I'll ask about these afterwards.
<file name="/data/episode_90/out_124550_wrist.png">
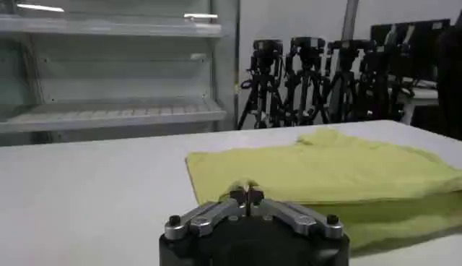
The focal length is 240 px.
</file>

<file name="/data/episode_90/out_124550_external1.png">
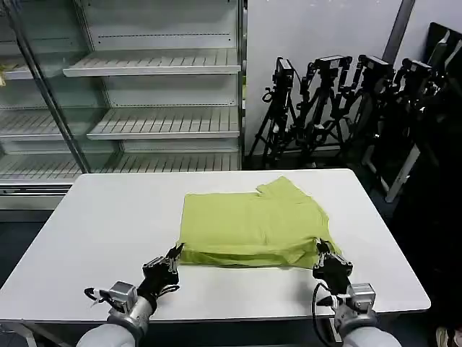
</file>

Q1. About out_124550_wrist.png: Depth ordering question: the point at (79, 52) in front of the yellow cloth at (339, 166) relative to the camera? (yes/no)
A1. no

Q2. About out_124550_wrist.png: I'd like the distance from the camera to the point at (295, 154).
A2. About 52.9 cm.

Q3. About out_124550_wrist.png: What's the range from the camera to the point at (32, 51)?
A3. 115.6 cm, roughly.

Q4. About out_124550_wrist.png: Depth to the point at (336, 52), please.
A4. About 151.1 cm from the camera.

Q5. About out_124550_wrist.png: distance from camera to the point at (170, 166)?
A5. It's about 46.4 cm away.

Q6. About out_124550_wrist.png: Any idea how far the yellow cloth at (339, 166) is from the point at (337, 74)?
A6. Best guess: 115.5 cm.

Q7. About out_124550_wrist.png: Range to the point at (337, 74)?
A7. The point at (337, 74) sits about 145.3 cm away.

